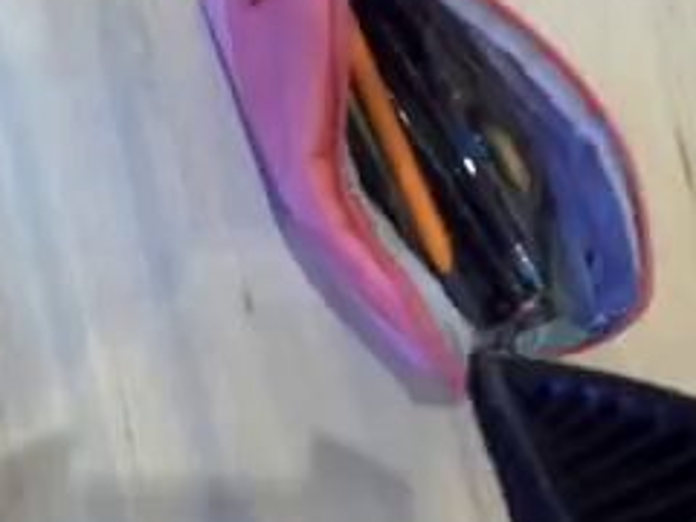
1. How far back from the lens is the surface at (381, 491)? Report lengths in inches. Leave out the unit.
18
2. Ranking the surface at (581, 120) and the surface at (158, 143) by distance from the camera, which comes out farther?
surface at (158, 143)
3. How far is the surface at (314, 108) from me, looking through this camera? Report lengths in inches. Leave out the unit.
16
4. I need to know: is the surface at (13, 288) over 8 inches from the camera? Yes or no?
Yes
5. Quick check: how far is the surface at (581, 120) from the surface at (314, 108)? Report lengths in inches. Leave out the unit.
4
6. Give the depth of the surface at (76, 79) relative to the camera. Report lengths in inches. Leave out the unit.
18
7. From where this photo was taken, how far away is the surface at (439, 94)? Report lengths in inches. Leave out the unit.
18
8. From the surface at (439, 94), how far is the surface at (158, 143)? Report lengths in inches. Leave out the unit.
5
